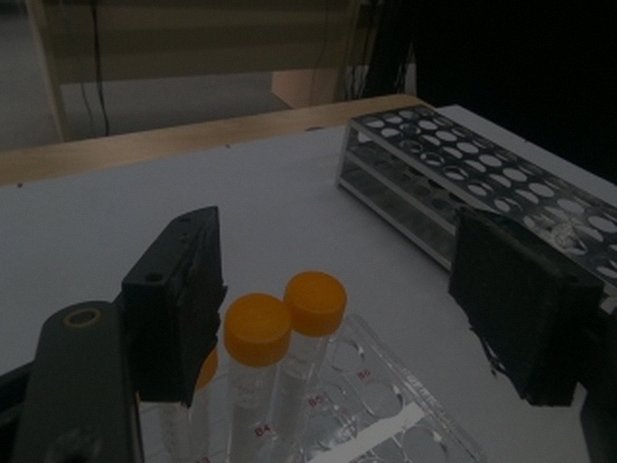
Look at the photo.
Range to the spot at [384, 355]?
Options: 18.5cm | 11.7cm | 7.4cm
18.5cm
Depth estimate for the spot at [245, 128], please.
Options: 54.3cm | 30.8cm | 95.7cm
54.3cm
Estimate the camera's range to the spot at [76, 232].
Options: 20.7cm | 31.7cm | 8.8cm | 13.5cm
31.7cm
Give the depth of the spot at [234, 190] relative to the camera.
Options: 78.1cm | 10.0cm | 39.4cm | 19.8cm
39.4cm
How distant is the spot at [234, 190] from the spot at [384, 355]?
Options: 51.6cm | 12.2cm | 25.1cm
25.1cm
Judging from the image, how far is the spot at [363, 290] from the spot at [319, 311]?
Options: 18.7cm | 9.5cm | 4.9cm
18.7cm
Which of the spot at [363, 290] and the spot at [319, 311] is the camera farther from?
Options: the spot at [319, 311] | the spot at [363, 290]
the spot at [363, 290]
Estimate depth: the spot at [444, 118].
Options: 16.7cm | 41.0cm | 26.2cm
41.0cm
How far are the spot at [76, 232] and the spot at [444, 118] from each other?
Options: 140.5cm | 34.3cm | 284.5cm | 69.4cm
34.3cm
